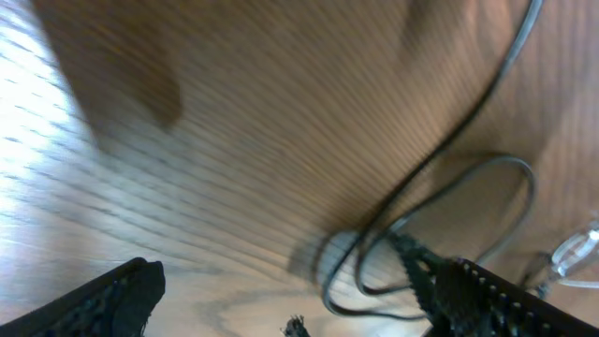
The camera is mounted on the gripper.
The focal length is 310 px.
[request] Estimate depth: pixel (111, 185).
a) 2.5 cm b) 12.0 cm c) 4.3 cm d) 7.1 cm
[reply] b) 12.0 cm
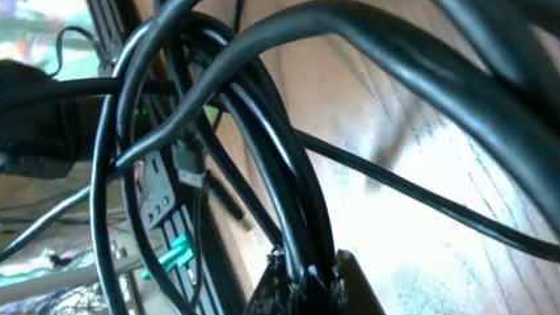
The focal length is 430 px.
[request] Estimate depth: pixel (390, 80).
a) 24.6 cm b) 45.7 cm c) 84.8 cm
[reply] a) 24.6 cm
